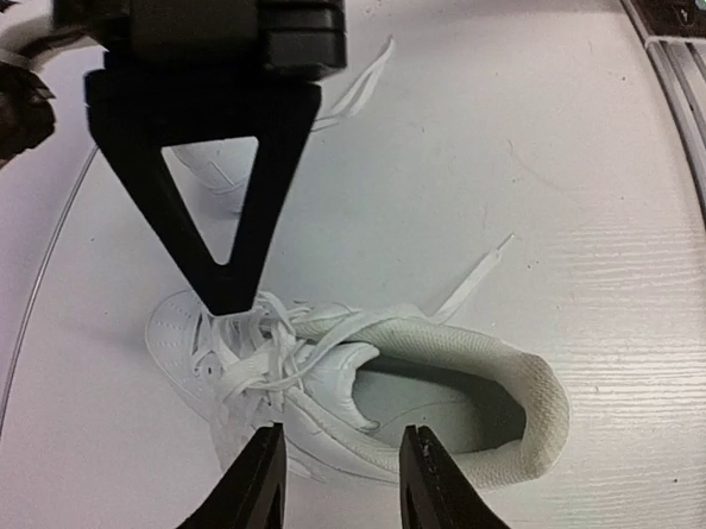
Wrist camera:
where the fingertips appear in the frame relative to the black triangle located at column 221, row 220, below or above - below
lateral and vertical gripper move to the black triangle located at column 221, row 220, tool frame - left: 11.6 centimetres and down: 5.3 centimetres
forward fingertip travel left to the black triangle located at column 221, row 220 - 26.6 centimetres
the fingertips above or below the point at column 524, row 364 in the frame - below
